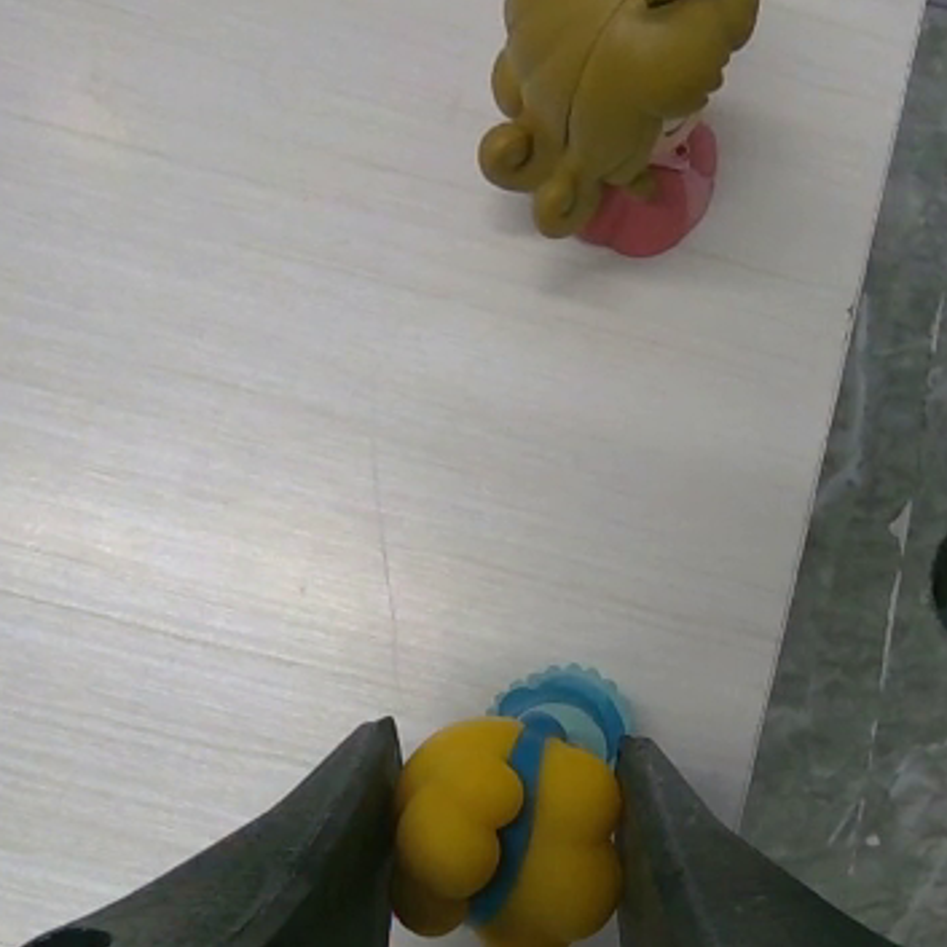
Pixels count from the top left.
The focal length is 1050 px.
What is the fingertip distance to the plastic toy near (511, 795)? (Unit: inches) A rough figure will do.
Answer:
about 1 inch
